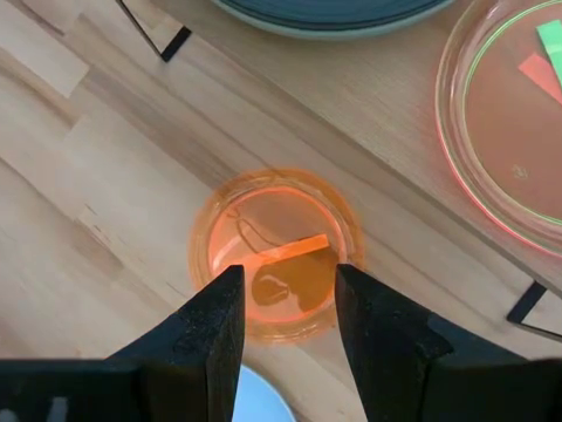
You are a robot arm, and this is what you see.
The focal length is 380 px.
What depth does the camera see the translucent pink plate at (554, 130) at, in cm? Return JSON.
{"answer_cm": 19.9}
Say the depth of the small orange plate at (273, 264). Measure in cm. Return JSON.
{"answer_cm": 35.1}
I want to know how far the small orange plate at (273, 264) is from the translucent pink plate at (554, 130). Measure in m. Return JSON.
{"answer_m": 0.229}
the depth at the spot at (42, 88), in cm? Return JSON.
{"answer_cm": 39.2}
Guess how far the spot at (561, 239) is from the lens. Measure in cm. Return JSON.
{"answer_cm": 19.1}
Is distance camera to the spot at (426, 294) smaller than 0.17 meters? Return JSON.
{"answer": false}
